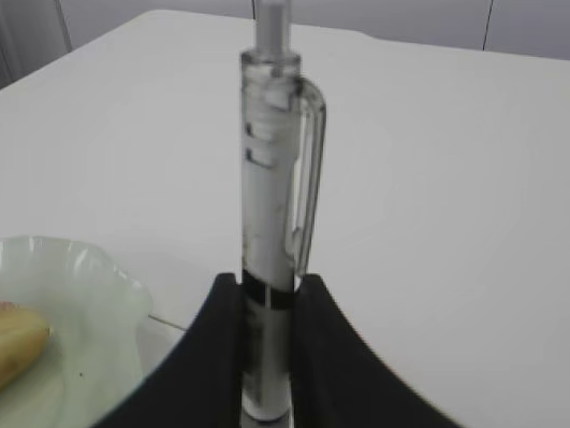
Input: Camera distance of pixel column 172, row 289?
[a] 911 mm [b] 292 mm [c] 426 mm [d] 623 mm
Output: c
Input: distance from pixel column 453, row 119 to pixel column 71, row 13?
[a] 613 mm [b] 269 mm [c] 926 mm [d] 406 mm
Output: c
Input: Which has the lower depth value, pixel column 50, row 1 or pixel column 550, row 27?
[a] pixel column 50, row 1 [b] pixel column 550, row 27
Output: b
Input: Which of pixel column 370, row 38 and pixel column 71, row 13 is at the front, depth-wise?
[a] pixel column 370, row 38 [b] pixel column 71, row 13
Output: a
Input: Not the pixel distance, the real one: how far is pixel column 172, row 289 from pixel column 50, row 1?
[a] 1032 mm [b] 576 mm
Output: a
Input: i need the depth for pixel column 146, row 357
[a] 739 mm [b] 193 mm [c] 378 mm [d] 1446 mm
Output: c
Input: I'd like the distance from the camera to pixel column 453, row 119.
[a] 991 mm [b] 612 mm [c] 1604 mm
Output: b
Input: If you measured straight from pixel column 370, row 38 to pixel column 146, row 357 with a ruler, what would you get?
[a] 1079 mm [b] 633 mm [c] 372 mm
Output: b
